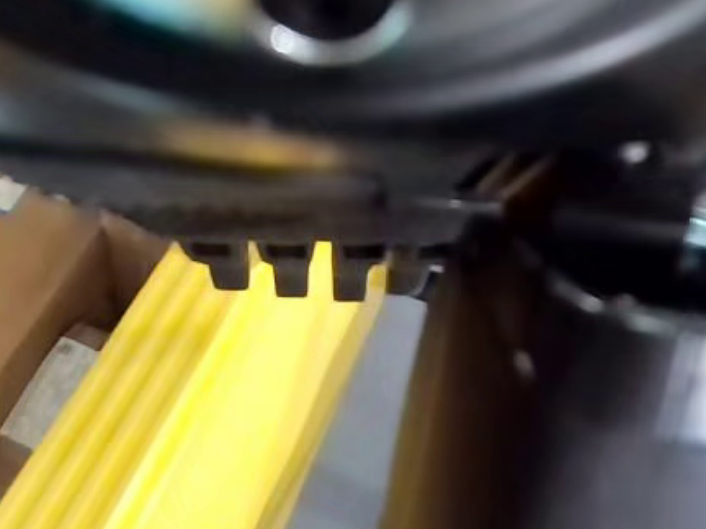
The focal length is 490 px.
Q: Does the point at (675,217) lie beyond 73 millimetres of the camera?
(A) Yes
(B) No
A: B
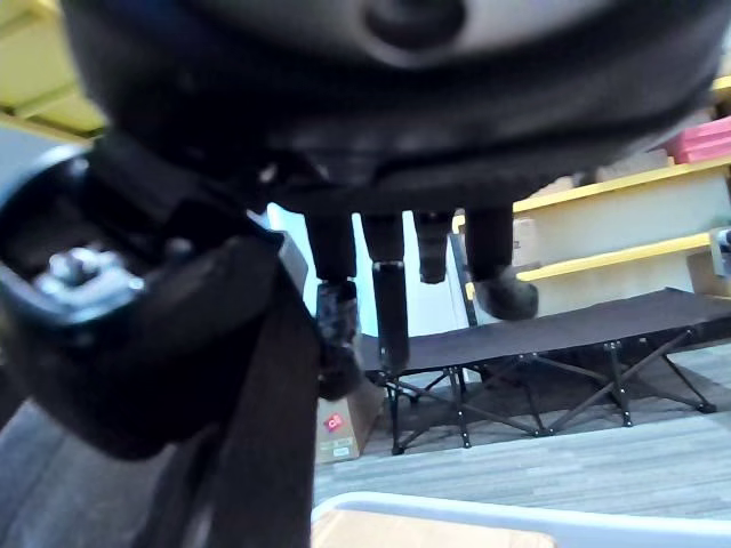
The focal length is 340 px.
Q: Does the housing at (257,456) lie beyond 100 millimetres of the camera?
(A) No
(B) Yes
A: A
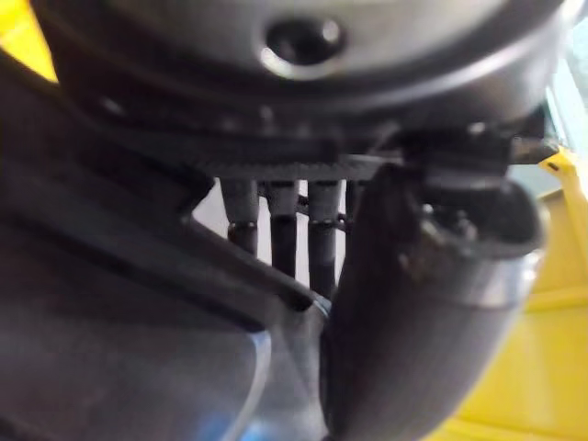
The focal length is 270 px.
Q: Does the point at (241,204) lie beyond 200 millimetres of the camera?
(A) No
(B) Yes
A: A
